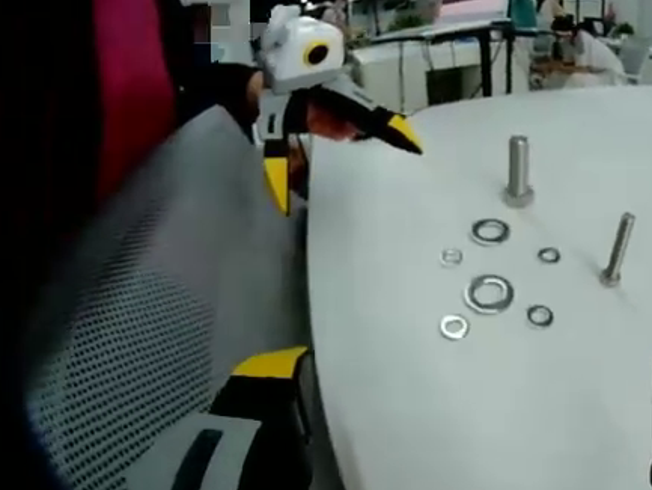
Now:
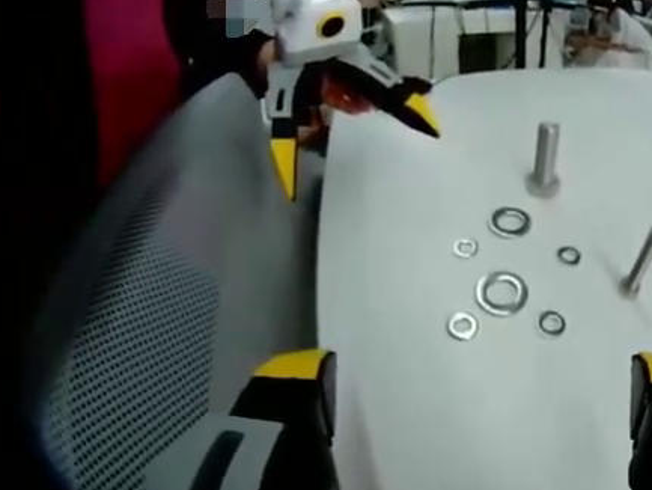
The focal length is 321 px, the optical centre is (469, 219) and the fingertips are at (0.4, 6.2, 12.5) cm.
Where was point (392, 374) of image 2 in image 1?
[388, 377]
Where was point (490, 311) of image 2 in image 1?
[479, 310]
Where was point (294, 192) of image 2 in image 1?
[287, 207]
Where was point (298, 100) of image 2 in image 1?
[287, 124]
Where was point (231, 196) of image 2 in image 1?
[223, 217]
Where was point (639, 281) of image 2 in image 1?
[618, 270]
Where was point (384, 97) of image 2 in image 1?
[367, 120]
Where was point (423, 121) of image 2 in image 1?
[406, 139]
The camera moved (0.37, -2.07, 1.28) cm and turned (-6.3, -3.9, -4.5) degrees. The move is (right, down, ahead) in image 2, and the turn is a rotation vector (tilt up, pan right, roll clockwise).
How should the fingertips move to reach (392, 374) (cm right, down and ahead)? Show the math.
Same point in image 1: (388, 377)
Lens distortion: significant, but it mostly cancels in the depth
Corrected for the turn = (388, 377) rotated by (6.3, 3.9, 4.5) degrees = (404, 328)
Disparity in y = 328 - 374 = -46 px
Pixels from centre = 328 - 219 = 109 px
Depth = (focal length * move down - pixels from centre * move ahead) / disparity = (321 * (-2.07) - 109 * 1.28) / (-46) = (-664.47 - 139.52) / (-46) = -803.99 / (-46) = 17.5 cm
Right of the camera: about -4.7 cm
Down from the camera: about 9.4 cm
Offset = (right, down, depth) - fingertips = (-4.7, 9.4, 17.5) - (0.4, 6.2, 12.5) = (-5.1, 3.2, 5.0) cm
Would the fingertips close on that exact spot? no
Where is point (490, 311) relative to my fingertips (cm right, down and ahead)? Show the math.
Same point in image 1: (479, 310)
Lens distortion: small
Corrected for the turn = (479, 310) rotated by (6.3, 3.9, 4.5) degrees = (495, 274)
Disparity in y = 274 - 311 = -37 px
Pixels from centre = 274 - 219 = 55 px
Depth = (focal length * move down - pixels from centre * move ahead) / disparity = (321 * (-2.07) - 55 * 1.28) / (-37) = (-664.47 - 70.4) / (-37) = -734.87 / (-37) = 19.9 cm
Right of the camera = (x - centre x) * depth / focal length = (490 - 469) * 19.9 / 321 = 1.3 cm
Down from the camera = (y - centre y) * depth / focal length = (311 - 219) * 19.9 / 321 = 5.7 cm
Offset = (right, down, depth) - fingertips = (1.3, 5.7, 19.9) - (0.4, 6.2, 12.5) = (0.9, -0.5, 7.4) cm
Would the fingertips close on that exact spot? no
